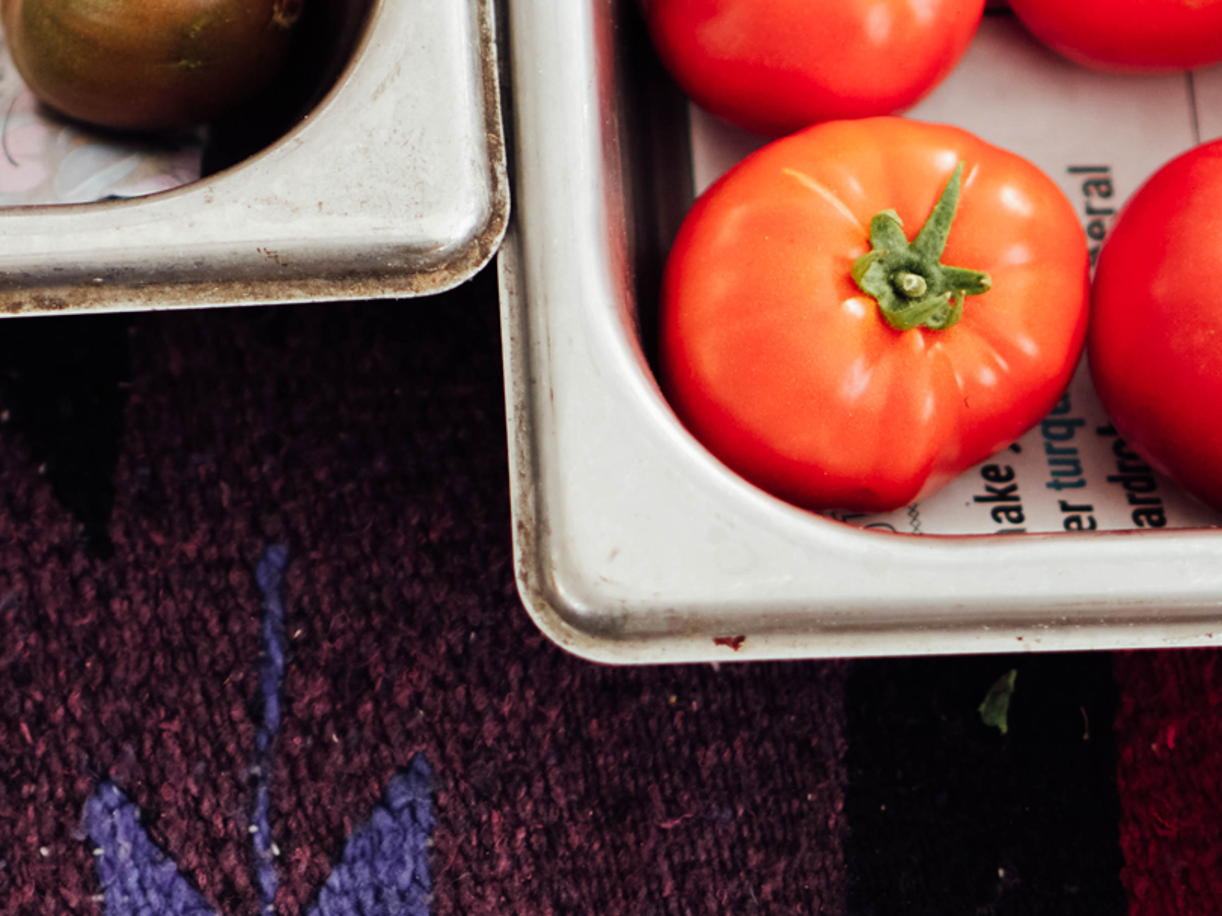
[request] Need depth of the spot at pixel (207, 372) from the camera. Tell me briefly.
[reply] Estimated at 46.1 cm.
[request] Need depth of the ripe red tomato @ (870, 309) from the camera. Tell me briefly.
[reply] Estimated at 39.4 cm.
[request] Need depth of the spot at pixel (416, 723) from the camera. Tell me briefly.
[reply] Estimated at 44.9 cm.
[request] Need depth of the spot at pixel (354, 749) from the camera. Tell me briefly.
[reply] Estimated at 44.8 cm.
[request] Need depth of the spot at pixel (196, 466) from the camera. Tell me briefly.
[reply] Estimated at 45.8 cm.
